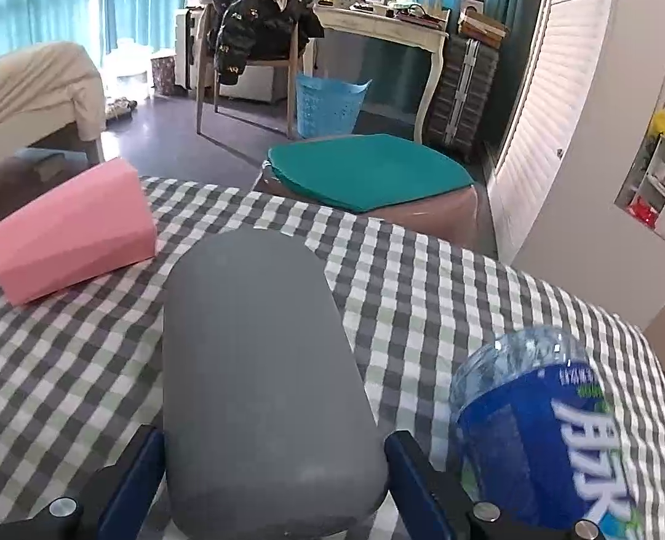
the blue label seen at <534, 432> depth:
0.109 m
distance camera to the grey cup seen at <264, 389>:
0.094 m
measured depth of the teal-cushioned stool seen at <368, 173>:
0.481 m
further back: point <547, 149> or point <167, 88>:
Point <167, 88>
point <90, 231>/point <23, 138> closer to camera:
Point <90, 231>
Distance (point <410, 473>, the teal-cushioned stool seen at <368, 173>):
0.435 m
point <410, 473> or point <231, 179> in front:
Point <410, 473>
